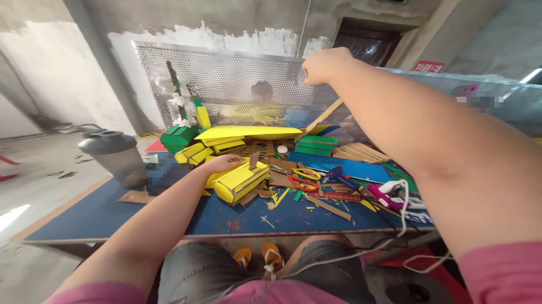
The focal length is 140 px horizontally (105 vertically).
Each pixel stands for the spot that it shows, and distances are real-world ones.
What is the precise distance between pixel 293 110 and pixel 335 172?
2.730 feet

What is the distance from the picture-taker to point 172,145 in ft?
1.762

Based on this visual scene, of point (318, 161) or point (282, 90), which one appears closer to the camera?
point (318, 161)

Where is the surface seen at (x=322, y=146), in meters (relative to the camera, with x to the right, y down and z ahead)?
(0.225, -0.035, 0.630)

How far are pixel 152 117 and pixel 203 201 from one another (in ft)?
8.832

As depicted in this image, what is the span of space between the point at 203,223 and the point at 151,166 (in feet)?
1.125

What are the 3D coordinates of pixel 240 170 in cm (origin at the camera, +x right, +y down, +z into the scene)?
(-8.9, 7.0, 41.3)

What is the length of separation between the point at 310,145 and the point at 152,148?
2.256 feet

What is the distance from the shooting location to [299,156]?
661mm

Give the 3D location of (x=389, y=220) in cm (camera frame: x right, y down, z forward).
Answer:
(31.8, 24.2, 39.8)

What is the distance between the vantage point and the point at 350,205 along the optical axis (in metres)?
0.431

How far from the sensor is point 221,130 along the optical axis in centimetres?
56.5

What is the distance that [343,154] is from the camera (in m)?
0.704

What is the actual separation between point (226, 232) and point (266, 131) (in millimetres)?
432

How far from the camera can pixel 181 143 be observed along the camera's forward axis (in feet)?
1.763

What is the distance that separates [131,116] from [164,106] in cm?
225.8

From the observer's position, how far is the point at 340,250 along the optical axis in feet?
1.732

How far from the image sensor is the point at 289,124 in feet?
3.779

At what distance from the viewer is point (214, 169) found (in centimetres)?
41.4
